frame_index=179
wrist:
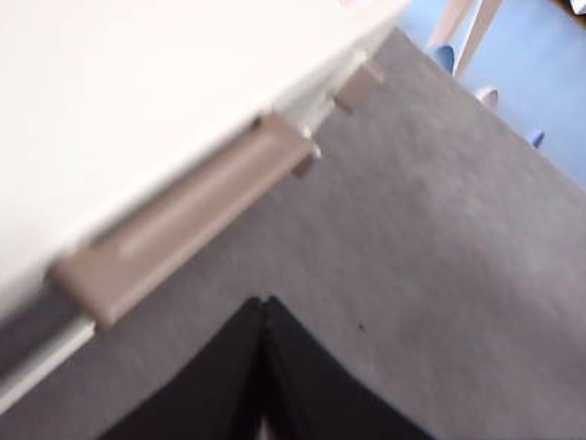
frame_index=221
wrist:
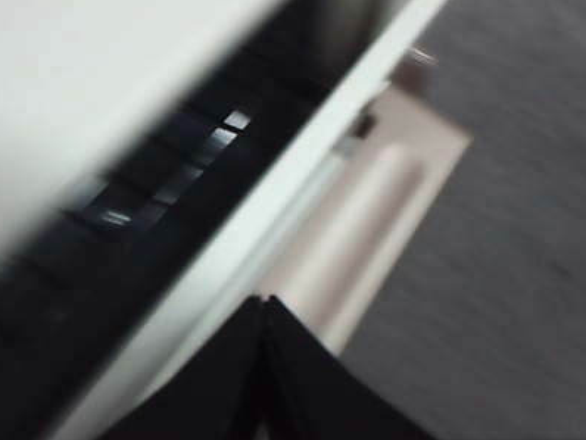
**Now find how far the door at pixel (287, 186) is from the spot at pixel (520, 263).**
As the crow flies, the spot at pixel (520, 263) to the door at pixel (287, 186) is 7.8 inches.

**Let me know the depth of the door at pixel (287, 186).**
In this image, the depth of the door at pixel (287, 186) is roughly 7.8 inches.

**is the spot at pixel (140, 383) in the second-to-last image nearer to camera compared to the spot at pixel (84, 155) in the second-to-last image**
No.

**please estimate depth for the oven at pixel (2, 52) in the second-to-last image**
Seen from the camera, the oven at pixel (2, 52) in the second-to-last image lies at a depth of 9.2 inches.

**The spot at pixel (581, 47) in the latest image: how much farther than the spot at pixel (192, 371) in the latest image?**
From the viewpoint, the spot at pixel (581, 47) in the latest image is farther than the spot at pixel (192, 371) in the latest image by approximately 13.4 inches.

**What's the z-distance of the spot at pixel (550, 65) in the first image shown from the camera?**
The distance from the camera to the spot at pixel (550, 65) in the first image shown comes out to 106.0 inches.

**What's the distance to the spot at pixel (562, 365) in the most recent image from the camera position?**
Along the camera's viewing axis, the spot at pixel (562, 365) in the most recent image is 12.9 inches out.

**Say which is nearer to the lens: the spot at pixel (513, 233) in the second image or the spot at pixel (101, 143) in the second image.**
Between the spot at pixel (101, 143) in the second image and the spot at pixel (513, 233) in the second image, the nearer to the camera turns out to be the spot at pixel (101, 143) in the second image.

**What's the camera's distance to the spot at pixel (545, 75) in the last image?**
The distance between the lens and the spot at pixel (545, 75) in the last image is 16.7 inches.

